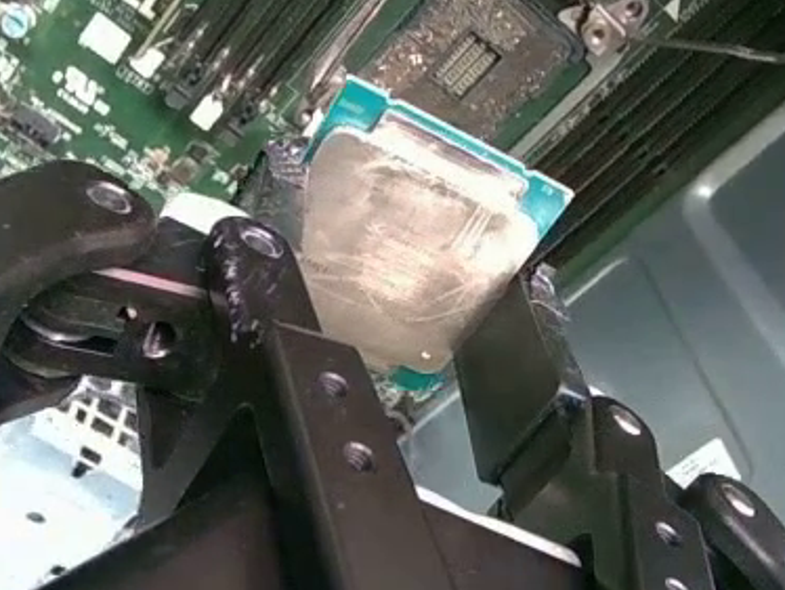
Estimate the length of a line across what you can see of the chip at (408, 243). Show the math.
True size ≈ 4.1 cm
Endpoints: (302, 185), (499, 293)
Apparent size = √((499 − 302)² + (293 − 185)²) = 225 px
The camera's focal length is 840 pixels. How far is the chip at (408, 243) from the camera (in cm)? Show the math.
Depth = focal length × true size ÷ apparent size = 840 × 4.1 ÷ 225 = 15.3 cm
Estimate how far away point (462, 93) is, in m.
0.27
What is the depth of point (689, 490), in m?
0.11
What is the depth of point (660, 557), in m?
0.09
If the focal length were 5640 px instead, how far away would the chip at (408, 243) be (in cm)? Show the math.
Depth = focal length × true size ÷ apparent size = 5640 × 4.1 ÷ 225 = 102.8 cm
